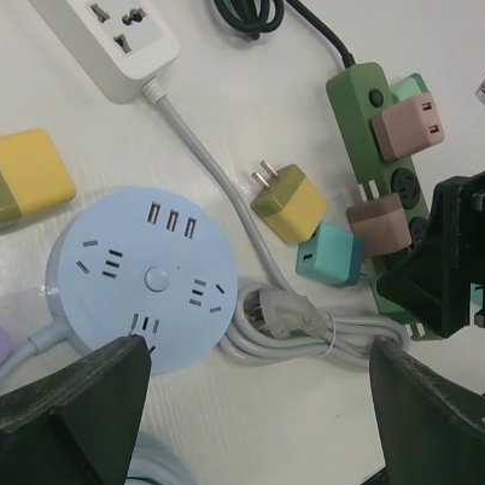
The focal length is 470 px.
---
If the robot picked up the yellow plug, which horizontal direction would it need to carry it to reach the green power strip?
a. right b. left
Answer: a
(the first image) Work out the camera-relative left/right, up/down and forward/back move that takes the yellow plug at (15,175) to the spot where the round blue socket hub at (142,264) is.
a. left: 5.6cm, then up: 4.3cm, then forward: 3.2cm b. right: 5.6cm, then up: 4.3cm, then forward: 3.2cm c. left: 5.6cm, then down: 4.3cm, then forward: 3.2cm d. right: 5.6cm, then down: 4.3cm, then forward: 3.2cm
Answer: d
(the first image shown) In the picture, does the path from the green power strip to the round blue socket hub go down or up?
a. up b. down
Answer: b
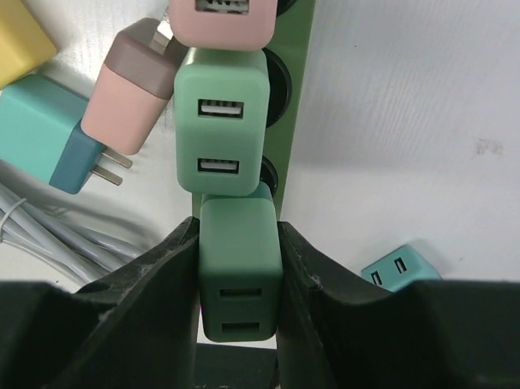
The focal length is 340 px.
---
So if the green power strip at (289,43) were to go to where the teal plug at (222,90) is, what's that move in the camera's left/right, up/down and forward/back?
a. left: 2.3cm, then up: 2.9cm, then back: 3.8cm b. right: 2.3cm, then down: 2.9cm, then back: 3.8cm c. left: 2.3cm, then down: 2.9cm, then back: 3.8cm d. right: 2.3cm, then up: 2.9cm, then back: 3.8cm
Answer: c
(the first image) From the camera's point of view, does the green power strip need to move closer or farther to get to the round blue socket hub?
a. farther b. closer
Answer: b
